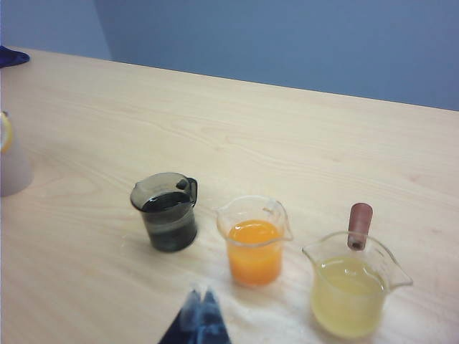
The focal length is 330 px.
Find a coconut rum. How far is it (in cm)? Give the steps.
Position in the image: (169, 223)
Opposite edges: (147, 230), (194, 216)
Size in pixels = sqrt((194 - 147)^2 + (230 - 216)^2) = 49 px
True size: about 4.7 cm
Distance from the camera = focal length * true size / size in pixels = 330 * 4.7 / 49 = 31.7 cm
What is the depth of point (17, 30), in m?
1.111
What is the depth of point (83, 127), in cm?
56.3
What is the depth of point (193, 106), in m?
0.594
